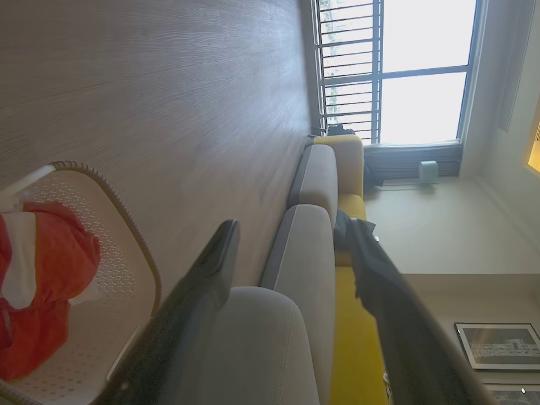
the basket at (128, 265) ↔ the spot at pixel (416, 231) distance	275.8 centimeters
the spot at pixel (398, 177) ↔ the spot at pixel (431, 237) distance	116.8 centimeters
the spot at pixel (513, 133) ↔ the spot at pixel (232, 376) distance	343.3 centimeters
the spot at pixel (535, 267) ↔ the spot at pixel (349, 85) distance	261.4 centimeters
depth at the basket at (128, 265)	49.3 centimeters
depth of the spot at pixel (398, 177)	348.9 centimeters
